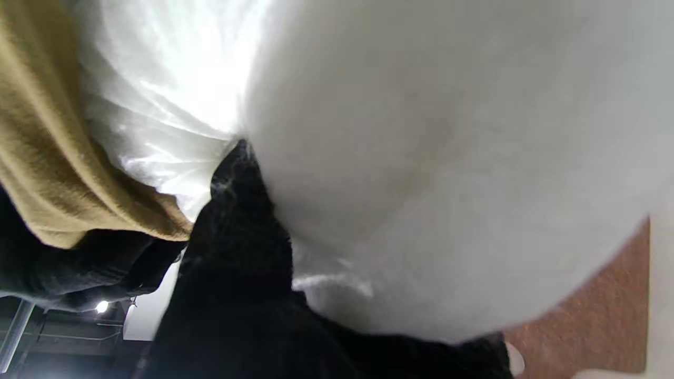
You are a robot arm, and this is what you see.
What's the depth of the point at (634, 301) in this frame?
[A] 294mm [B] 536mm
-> A
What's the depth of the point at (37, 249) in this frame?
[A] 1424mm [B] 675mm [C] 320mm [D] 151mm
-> D
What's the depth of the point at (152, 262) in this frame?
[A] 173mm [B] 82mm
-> A
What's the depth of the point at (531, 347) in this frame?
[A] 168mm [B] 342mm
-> B
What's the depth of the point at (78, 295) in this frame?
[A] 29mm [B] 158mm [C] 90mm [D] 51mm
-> B
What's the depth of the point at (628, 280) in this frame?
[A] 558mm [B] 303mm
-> B
